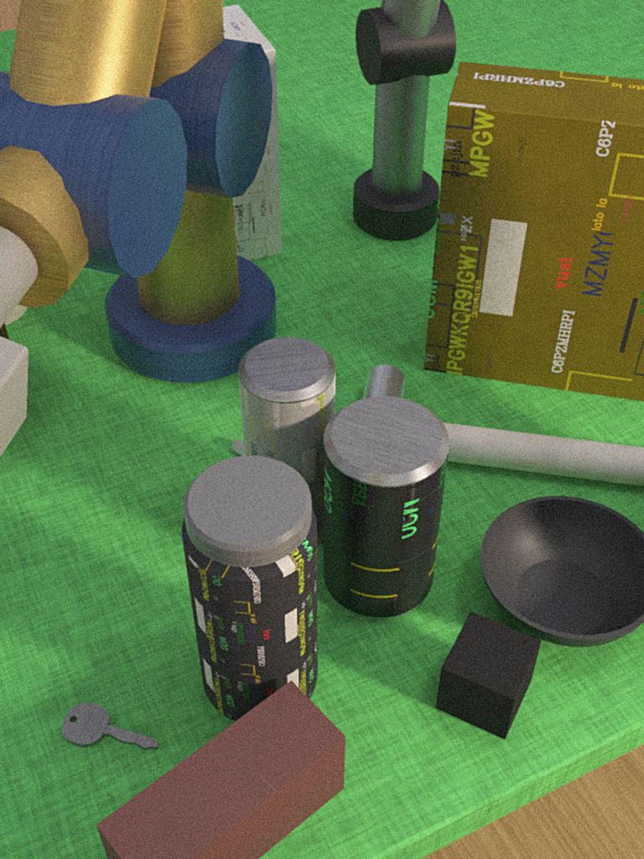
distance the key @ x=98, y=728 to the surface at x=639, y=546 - 322mm
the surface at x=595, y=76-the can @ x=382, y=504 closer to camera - The can @ x=382, y=504
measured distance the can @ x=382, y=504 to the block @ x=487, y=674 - 103mm
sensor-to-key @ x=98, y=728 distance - 561mm
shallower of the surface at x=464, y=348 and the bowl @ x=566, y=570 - The bowl @ x=566, y=570
